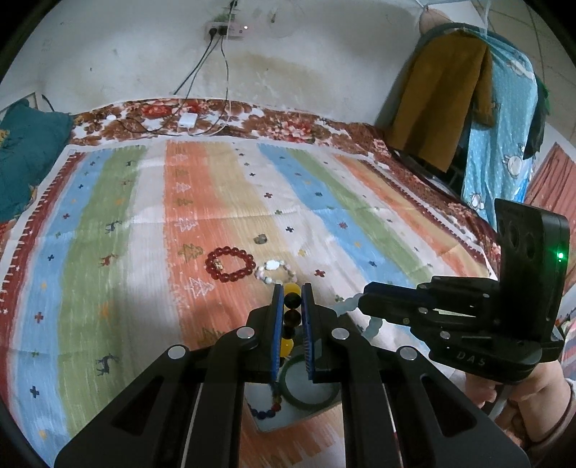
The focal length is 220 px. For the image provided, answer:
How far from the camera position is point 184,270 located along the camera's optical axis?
292 mm

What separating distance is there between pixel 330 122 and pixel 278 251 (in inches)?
40.99

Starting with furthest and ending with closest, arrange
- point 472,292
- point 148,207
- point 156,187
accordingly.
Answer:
point 156,187, point 148,207, point 472,292

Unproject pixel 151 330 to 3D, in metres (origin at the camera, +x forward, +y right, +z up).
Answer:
(0.207, -0.166, -0.110)

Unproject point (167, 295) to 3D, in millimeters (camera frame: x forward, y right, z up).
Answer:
(250, -163, -76)

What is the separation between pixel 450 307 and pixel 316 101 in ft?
4.054

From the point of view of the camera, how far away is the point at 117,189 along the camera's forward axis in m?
0.364

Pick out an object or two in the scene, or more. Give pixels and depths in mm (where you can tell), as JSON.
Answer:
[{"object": "pale blue bead bracelet", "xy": [371, 324]}, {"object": "tray", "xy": [288, 414], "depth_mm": 183}, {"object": "striped blanket", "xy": [108, 234], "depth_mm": 281}]

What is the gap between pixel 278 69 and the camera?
859 millimetres

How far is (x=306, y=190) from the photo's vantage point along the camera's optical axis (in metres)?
0.576

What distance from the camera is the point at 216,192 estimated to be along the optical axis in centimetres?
46.0

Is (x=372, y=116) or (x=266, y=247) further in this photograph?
(x=372, y=116)

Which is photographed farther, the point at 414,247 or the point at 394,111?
the point at 394,111

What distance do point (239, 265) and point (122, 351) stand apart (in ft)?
0.702

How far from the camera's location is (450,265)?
518 millimetres

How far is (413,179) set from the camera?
1.032m

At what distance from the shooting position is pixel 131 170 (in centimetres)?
42.6

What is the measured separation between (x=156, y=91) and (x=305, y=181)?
0.818 metres
